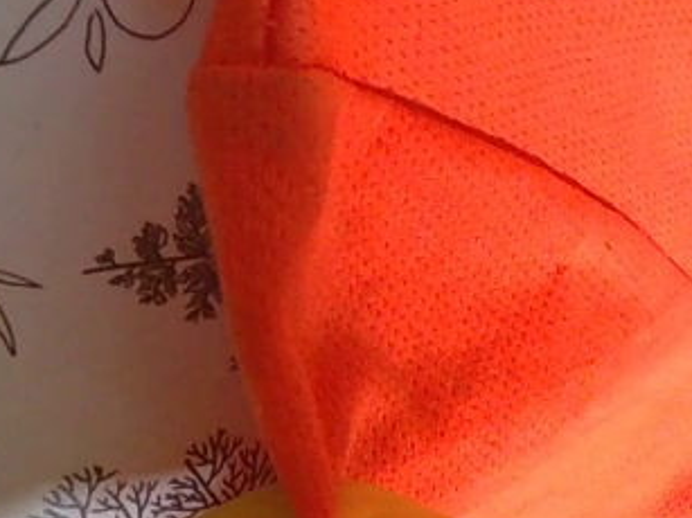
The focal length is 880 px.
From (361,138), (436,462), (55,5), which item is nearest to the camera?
(55,5)

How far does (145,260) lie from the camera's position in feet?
0.289

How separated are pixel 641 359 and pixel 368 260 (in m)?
0.054

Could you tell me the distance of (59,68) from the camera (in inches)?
2.93

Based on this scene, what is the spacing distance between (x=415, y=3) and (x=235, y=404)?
50 mm

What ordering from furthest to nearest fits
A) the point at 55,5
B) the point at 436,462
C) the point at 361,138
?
the point at 436,462
the point at 361,138
the point at 55,5

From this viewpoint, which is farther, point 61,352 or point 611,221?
point 611,221

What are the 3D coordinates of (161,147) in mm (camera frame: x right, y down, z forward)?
(-18, -11, 84)

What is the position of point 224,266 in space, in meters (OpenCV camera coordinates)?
(-0.012, 0.001, 0.084)

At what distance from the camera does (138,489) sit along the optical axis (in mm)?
100

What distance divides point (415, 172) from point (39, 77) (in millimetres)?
42

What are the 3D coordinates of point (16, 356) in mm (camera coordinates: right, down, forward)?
(-32, 9, 84)

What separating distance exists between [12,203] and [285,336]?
29mm

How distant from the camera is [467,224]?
10.4 cm

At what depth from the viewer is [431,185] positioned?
0.326ft

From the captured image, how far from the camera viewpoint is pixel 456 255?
4.11 inches

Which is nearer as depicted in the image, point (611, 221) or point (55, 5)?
point (55, 5)

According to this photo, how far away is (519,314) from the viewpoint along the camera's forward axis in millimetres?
113

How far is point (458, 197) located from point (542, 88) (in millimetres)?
17

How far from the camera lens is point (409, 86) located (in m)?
0.093

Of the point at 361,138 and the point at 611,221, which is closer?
the point at 361,138

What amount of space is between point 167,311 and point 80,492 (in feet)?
0.074

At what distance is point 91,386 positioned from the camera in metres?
0.091
